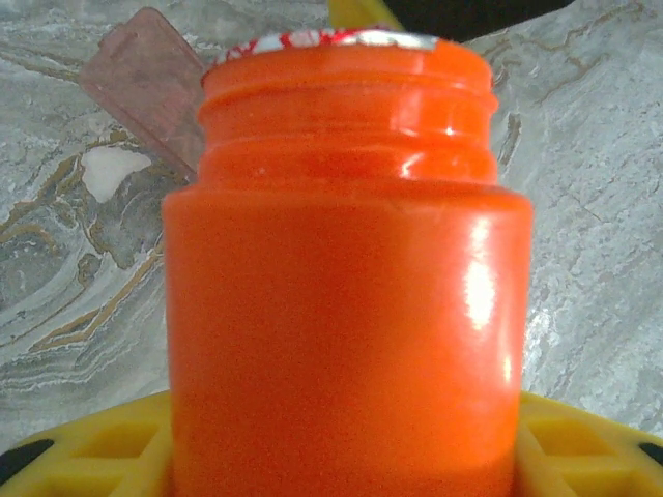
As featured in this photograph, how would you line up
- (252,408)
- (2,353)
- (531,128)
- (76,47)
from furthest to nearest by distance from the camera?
1. (531,128)
2. (76,47)
3. (2,353)
4. (252,408)

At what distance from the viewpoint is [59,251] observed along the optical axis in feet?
0.417

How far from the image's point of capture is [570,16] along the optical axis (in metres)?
0.182

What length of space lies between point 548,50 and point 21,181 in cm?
21.0

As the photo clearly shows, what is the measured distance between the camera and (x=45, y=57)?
0.140 m

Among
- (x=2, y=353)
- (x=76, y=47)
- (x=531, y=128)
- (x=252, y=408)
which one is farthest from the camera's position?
(x=531, y=128)

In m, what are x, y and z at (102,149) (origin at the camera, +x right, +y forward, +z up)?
(-0.079, 0.136, 0.034)

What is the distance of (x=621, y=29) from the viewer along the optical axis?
0.605ft

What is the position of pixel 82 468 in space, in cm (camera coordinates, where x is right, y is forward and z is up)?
(-3.6, 5.7, -3.1)

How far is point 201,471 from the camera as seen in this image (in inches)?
2.24

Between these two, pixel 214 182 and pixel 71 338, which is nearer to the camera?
pixel 214 182

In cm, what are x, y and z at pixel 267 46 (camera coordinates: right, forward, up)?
(-0.9, 5.3, 2.7)

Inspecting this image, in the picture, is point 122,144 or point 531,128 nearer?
point 122,144

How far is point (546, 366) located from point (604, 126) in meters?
0.105

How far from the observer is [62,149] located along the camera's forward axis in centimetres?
13.4

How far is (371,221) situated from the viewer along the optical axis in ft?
0.158

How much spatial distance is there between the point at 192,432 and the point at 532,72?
18.4 cm

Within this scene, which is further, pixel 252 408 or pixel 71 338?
pixel 71 338

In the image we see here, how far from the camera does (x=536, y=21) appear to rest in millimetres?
178

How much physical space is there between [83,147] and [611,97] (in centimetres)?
21.1

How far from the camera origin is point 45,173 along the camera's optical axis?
5.18 inches

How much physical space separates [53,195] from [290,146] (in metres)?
0.116
